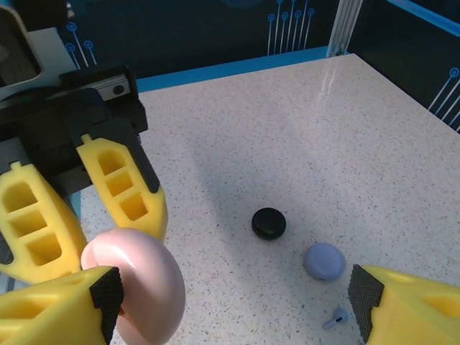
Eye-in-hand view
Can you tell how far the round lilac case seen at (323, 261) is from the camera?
360 millimeters
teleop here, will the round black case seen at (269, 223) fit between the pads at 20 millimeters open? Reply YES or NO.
NO
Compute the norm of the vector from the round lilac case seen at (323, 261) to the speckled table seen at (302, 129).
279 millimeters
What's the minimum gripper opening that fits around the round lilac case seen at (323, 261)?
51 millimeters
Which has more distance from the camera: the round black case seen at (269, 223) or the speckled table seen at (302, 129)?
The speckled table
